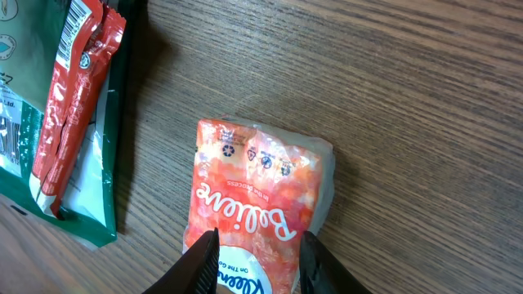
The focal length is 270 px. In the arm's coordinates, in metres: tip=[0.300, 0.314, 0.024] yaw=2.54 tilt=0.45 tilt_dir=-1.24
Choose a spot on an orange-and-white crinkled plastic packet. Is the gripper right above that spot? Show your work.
Orange-and-white crinkled plastic packet: pixel (262, 195)
Spot straight below the gripper: (265, 233)
Error right in the picture: about -0.002 m
Error up in the picture: about 0.015 m
Picture right, in the arm's axes = (cos(yaw), sin(yaw)) = (cos(2.54), sin(2.54)) = (-0.824, 0.566)
Picture up, in the arm's axes = (-sin(yaw), cos(yaw)) = (-0.566, -0.824)
Move = error right * picture right + error up * picture up = -0.002 * (-0.824, 0.566) + 0.015 * (-0.566, -0.824) = (-0.007, -0.013) m
Goal = tip + move = (0.300, 0.314) + (-0.007, -0.013) = (0.293, 0.301) m
Distance to move = sqrt((-0.007)^2 + (-0.013)^2) = 0.015 m
Lined up (within 0.02 m)? 0.015 < 0.02, so yes
